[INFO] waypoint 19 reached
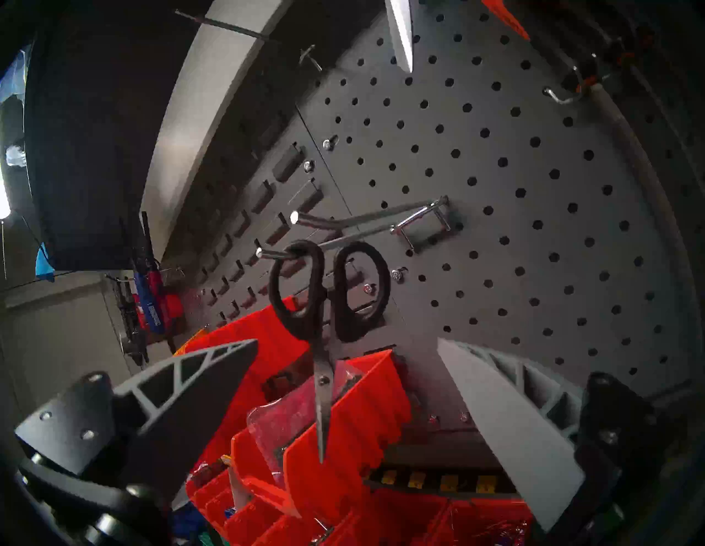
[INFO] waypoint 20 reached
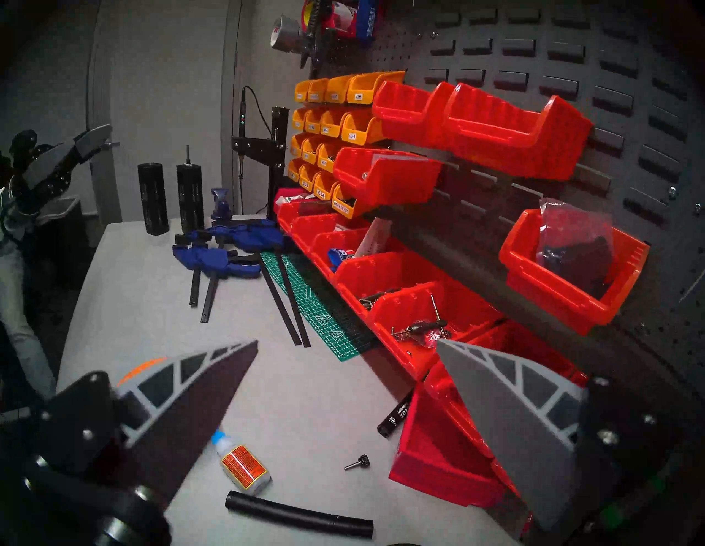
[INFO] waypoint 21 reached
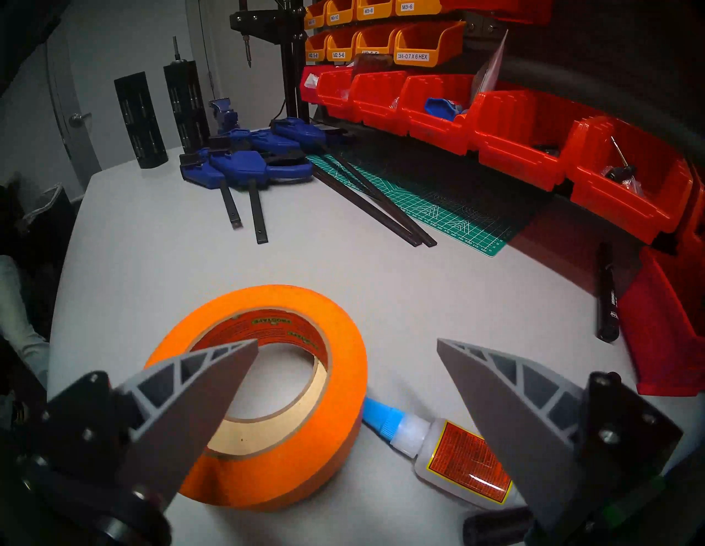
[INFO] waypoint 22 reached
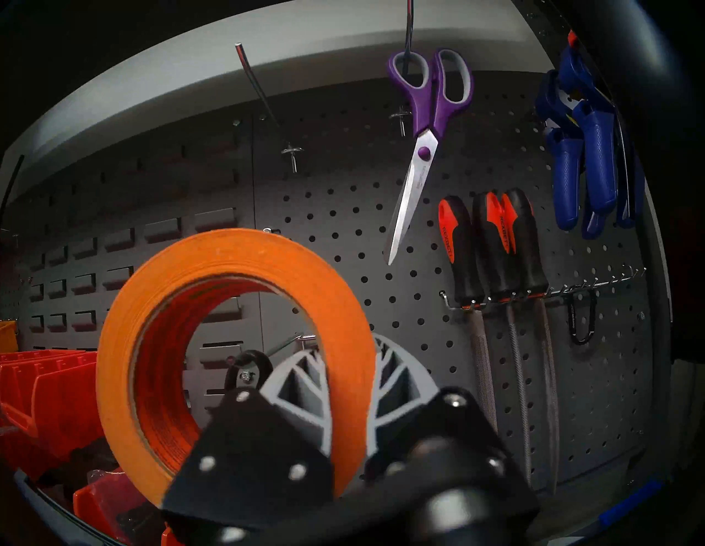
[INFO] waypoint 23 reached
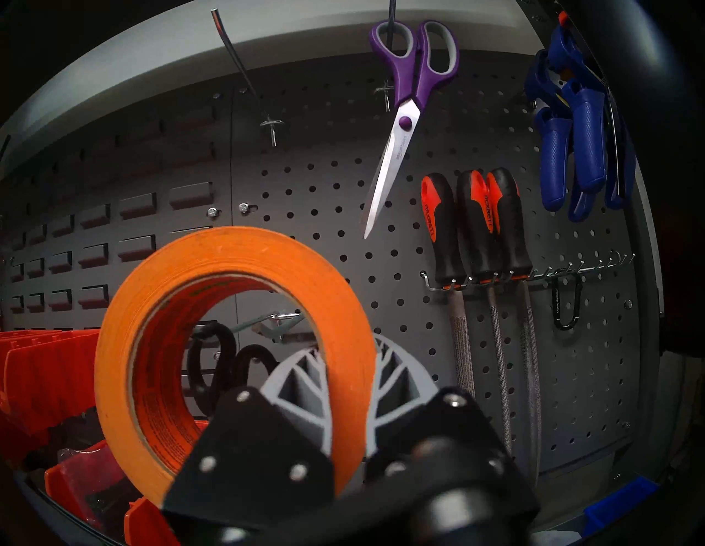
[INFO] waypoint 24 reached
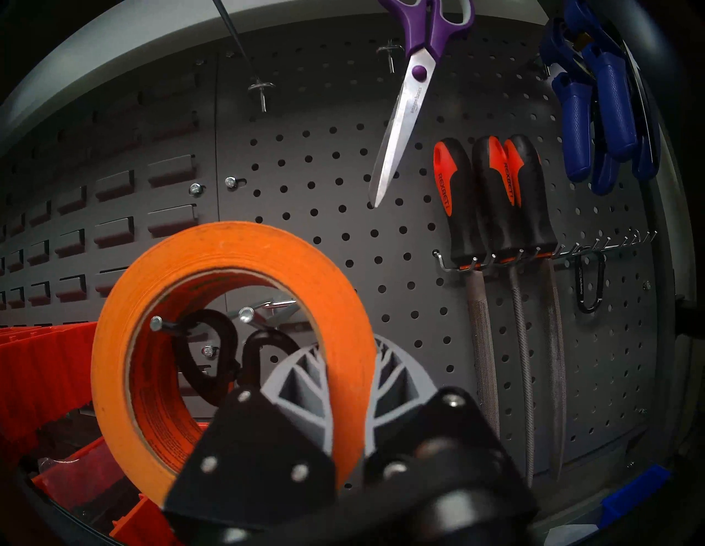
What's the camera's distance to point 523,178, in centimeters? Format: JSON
{"answer_cm": 20.5}
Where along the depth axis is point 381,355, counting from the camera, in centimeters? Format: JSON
{"answer_cm": 9.5}
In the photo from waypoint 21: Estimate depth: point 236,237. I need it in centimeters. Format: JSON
{"answer_cm": 31.8}
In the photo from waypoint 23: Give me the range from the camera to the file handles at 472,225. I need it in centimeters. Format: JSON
{"answer_cm": 23.8}
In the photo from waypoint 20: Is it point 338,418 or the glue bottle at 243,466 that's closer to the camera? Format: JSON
{"answer": "glue bottle at 243,466"}
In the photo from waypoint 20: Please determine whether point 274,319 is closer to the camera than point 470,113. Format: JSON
{"answer": false}
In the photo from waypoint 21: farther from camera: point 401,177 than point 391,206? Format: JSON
{"answer": true}
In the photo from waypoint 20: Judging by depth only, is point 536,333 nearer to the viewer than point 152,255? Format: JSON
{"answer": true}
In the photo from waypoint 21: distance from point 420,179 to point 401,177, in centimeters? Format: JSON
{"answer_cm": 3.2}
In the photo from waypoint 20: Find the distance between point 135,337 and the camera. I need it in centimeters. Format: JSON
{"answer_cm": 41.1}
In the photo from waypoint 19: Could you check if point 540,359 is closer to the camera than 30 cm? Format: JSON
{"answer": true}
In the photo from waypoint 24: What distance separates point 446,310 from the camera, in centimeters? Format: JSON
{"answer_cm": 23.0}
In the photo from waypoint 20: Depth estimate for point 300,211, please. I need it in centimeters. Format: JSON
{"answer_cm": 60.0}
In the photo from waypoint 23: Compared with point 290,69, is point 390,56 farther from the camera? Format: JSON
{"answer": false}
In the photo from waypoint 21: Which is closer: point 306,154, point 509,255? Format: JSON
{"answer": "point 509,255"}
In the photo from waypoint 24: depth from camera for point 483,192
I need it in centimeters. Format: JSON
{"answer_cm": 21.0}
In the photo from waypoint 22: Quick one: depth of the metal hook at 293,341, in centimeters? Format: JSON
{"answer_cm": 27.3}
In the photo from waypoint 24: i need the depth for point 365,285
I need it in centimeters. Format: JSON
{"answer_cm": 23.2}
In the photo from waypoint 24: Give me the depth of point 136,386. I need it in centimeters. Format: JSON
{"answer_cm": 9.0}
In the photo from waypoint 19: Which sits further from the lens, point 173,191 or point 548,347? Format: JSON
{"answer": "point 173,191"}
